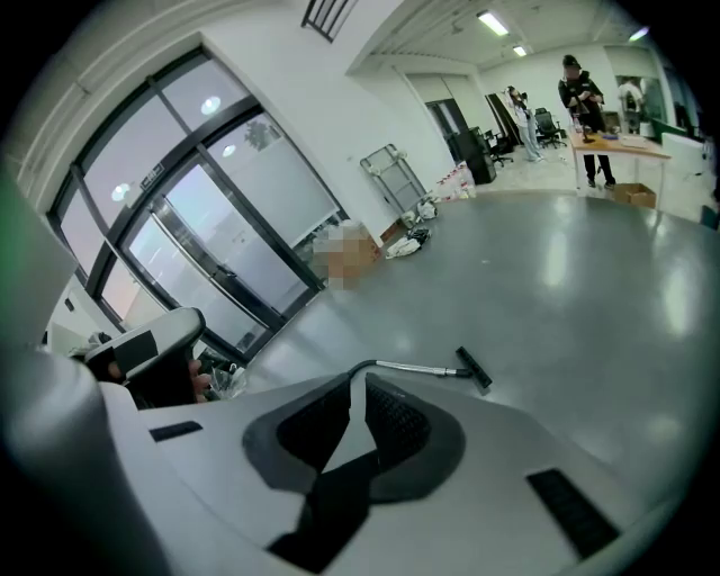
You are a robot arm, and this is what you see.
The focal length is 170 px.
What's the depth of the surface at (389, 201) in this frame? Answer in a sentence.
Along the camera's viewing axis, the surface at (389, 201) is 6.8 feet out.
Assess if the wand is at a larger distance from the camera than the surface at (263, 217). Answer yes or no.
no
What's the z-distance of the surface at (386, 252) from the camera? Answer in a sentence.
The surface at (386, 252) lies at roughly 6.9 feet from the camera.
